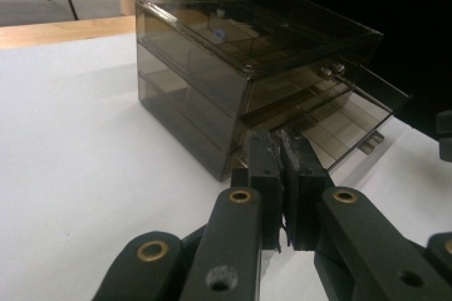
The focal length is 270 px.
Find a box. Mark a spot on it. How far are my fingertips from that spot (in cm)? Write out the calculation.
Where the fingertips would meet: at (271, 155), depth ≈ 11.2 cm
Box: at (274, 62), depth ≈ 19.0 cm
Forward = object depth - fingertip depth = 19.0 - 11.2 = 7.8 cm
Right of the fingertips ≈ 0.9 cm
Down from the fingertips ≈ -6.4 cm
Total distance = √(forward² + right² + down²) = √(7.8² + 0.9² + (-6.4)²) = 10.1 cm
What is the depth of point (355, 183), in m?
0.282
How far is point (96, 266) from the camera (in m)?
0.169
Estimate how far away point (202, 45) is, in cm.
18.4
